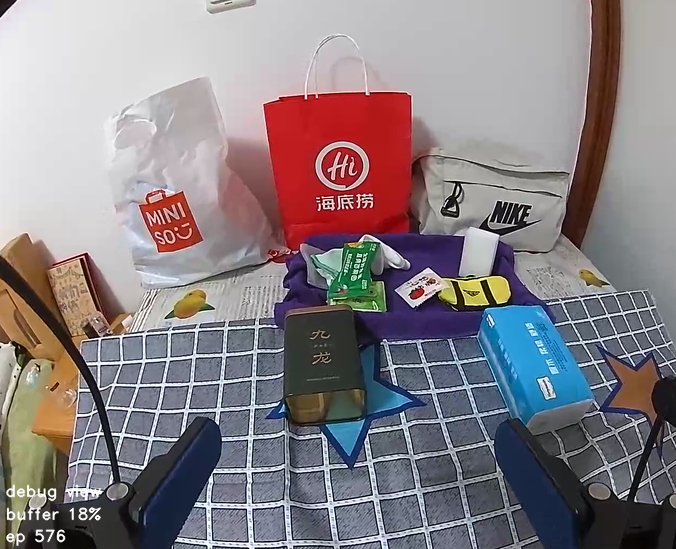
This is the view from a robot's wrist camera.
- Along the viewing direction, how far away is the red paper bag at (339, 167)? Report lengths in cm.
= 51.8
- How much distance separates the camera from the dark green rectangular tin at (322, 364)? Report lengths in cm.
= 31.3
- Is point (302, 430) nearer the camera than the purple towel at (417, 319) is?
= Yes.
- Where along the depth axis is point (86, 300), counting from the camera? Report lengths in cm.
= 68.7
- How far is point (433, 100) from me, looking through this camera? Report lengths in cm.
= 58.7
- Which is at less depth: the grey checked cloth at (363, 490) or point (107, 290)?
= grey checked cloth at (363, 490)
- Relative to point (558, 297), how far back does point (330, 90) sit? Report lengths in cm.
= 9.2
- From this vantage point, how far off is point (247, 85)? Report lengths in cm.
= 54.1
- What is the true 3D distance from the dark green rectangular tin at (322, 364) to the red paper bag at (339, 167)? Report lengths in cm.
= 33.2
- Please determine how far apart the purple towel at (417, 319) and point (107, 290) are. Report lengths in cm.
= 81.1
